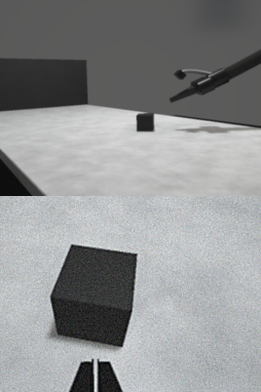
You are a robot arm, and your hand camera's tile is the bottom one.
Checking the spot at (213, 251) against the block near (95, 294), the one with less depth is the block near (95, 294).
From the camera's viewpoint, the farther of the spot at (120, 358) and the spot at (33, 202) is the spot at (33, 202).
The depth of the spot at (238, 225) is 348 millimeters.
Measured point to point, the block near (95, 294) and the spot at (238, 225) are 278 millimeters apart.
